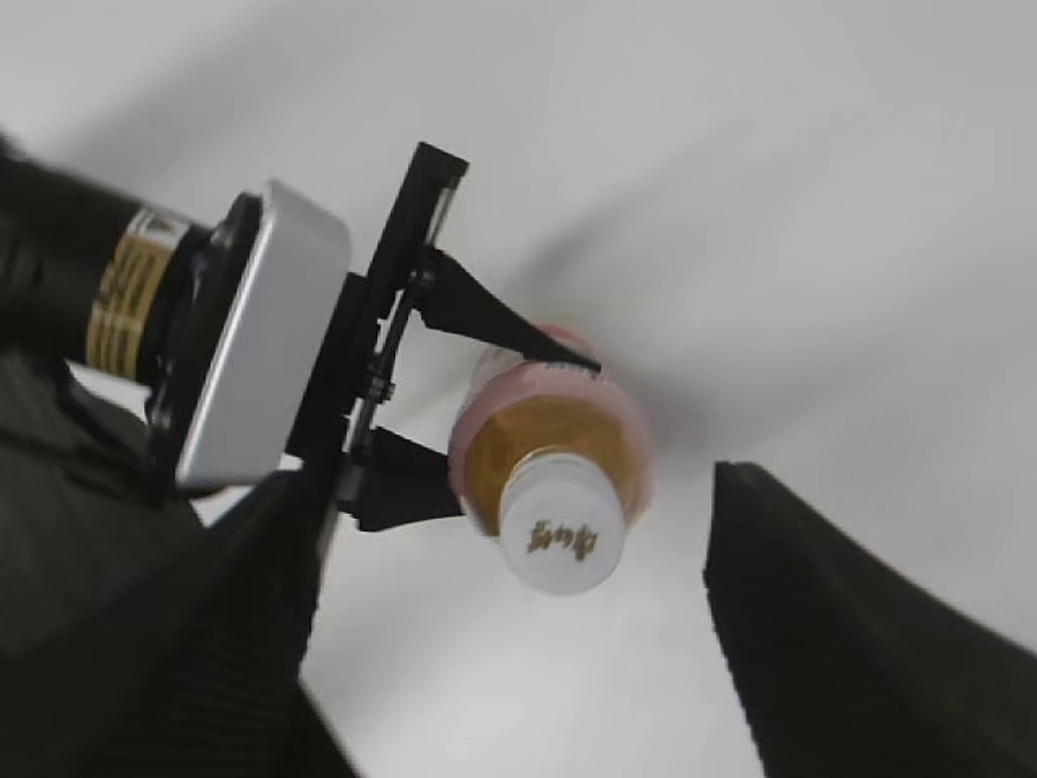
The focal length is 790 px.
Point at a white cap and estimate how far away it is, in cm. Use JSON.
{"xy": [563, 525], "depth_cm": 19.4}
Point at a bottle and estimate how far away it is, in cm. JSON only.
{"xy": [548, 454], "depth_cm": 21.8}
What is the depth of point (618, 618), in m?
0.386
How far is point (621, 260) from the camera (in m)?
0.443
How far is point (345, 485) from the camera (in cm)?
27.2
